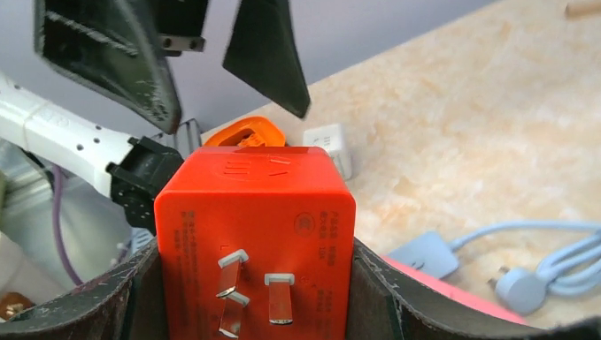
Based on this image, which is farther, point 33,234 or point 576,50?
point 33,234

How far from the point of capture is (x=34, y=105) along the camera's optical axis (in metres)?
0.408

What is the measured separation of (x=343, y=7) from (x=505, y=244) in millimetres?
510

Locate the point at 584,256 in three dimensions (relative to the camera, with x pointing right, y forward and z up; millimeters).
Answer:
(241, 338, -74)

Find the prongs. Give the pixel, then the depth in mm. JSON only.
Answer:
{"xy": [278, 298], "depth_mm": 111}

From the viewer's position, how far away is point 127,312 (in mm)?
81

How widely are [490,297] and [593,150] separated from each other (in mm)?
221

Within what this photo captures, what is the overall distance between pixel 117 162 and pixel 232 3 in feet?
1.245

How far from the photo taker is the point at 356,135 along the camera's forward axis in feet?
1.905

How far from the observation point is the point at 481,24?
0.705 metres

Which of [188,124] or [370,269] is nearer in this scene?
[370,269]

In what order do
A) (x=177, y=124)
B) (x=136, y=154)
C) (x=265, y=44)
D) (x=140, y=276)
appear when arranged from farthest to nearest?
(x=136, y=154) → (x=265, y=44) → (x=177, y=124) → (x=140, y=276)

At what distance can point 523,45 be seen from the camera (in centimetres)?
62.3

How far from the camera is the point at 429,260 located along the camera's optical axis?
0.368m

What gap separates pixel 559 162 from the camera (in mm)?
446

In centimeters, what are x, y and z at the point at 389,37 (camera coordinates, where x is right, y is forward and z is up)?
(17.2, 78.2, 26.1)

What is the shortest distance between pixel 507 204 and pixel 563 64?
0.271 metres

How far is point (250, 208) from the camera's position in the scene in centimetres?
10.9
